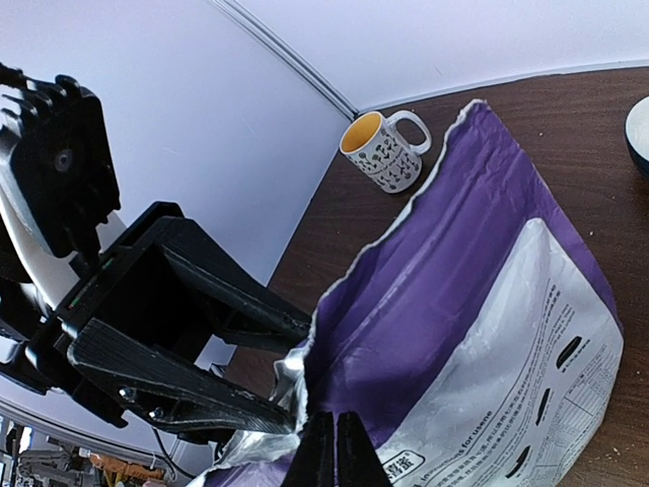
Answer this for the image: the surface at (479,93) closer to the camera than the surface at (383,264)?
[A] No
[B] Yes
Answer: A
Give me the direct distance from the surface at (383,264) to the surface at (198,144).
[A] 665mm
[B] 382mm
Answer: A
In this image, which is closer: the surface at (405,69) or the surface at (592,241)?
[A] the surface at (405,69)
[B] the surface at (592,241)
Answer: B
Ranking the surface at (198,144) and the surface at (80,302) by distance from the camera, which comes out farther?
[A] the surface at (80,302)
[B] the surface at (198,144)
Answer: B
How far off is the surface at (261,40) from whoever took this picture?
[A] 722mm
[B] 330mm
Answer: A
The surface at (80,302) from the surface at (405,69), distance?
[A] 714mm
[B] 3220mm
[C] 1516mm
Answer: A
